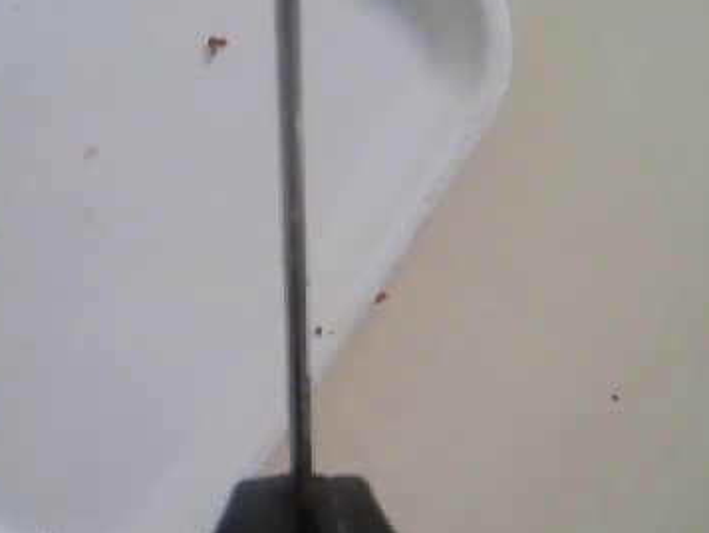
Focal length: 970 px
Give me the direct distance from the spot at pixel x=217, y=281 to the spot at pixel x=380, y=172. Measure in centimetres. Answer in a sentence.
Taking depth into account, the spot at pixel x=217, y=281 and the spot at pixel x=380, y=172 are 4.9 centimetres apart.

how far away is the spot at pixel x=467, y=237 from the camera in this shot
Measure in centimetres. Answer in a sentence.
From the viewpoint of this photo, the spot at pixel x=467, y=237 is 25.8 centimetres away.

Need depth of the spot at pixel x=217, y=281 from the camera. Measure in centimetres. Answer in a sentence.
Seen from the camera, the spot at pixel x=217, y=281 lies at a depth of 23.5 centimetres.

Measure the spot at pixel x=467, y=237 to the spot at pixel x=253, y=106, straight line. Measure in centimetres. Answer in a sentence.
The 3D distance between the spot at pixel x=467, y=237 and the spot at pixel x=253, y=106 comes to 6.7 centimetres.

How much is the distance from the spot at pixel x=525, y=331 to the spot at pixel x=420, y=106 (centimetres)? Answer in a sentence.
From the spot at pixel x=525, y=331 to the spot at pixel x=420, y=106 it is 6.9 centimetres.

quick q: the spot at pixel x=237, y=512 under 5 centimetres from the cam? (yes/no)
no

